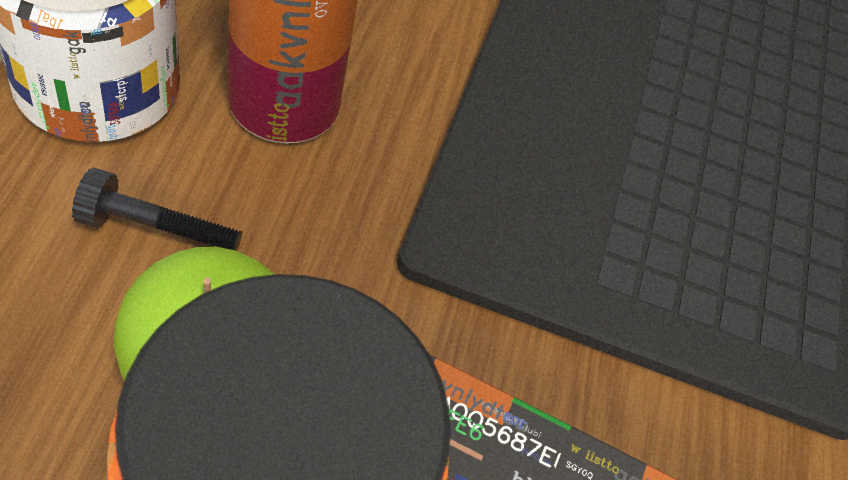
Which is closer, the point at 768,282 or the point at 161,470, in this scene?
the point at 161,470

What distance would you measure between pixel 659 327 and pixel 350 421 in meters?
0.228

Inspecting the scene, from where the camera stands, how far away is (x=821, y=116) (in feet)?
1.625

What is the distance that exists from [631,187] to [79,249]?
25.0 cm

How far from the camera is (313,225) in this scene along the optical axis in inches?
16.35

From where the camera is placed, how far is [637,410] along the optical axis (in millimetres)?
395

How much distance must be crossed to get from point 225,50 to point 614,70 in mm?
199

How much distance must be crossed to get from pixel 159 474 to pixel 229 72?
25.6cm

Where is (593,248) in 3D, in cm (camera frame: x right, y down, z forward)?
(7.7, 0.4, 42.2)

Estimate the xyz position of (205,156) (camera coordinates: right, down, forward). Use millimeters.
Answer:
(-99, -38, 425)

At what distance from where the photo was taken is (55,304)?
37.3 cm

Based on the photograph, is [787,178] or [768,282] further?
[787,178]

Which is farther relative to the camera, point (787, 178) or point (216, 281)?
point (787, 178)

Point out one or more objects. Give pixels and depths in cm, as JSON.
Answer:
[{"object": "laptop", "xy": [658, 191], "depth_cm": 44.7}]

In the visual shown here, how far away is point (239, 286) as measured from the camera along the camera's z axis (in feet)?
0.735

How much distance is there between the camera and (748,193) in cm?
45.6

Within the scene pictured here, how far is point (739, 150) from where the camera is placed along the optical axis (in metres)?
0.472

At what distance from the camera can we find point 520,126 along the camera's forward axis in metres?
0.454
